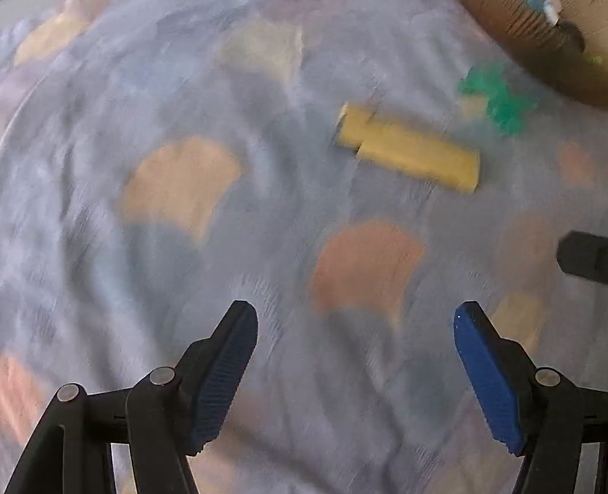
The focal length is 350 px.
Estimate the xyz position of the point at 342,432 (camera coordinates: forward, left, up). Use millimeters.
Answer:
(134, -14, -79)

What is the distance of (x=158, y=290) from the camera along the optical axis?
0.135 meters

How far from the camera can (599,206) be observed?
0.631 feet

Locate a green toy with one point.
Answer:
[496, 97]

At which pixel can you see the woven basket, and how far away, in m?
(499,5), 0.144 m

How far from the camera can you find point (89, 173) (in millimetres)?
138

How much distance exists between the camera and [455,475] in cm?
13.5

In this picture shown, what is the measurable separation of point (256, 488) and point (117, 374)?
2.88 inches

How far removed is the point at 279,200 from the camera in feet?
0.500

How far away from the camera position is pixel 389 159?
0.157 metres

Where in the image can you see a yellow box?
[407, 153]

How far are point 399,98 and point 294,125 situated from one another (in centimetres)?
6.4

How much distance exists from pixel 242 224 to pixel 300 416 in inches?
3.30

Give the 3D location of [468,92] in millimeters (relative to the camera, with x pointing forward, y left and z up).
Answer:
(185, -100, 96)

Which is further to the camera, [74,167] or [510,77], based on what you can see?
[510,77]

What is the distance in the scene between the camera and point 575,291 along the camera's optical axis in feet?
0.560

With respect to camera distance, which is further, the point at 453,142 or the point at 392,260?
the point at 453,142

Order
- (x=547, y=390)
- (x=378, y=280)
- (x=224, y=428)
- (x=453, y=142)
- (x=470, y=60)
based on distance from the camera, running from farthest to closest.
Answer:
(x=470, y=60) → (x=453, y=142) → (x=378, y=280) → (x=224, y=428) → (x=547, y=390)

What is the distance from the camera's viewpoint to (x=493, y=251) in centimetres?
16.6

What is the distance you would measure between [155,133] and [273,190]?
63mm
